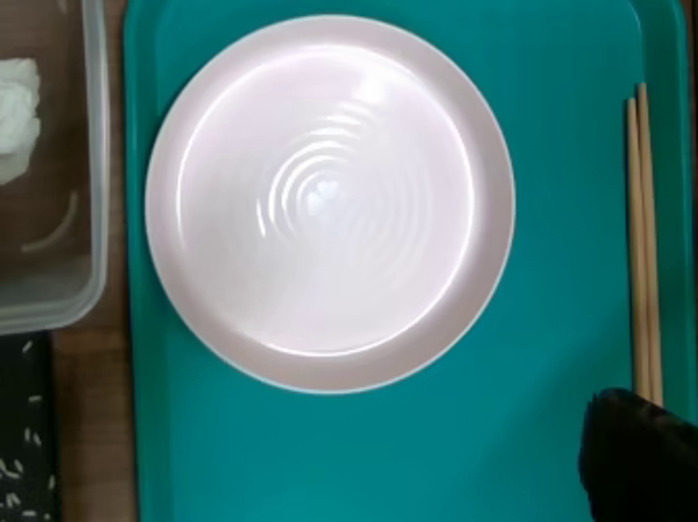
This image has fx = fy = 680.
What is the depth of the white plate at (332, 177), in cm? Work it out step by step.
Real size ≈ 18.7 cm
Edge pixels: (329, 17), (329, 392)
Apparent size = 392 - 17 = 375 px
Depth = focal length * real size / apparent size = 680 * 18.7 / 375 = 33.9 cm
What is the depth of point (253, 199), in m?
0.34
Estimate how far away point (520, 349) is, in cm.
36.8
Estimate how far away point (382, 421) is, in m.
0.36
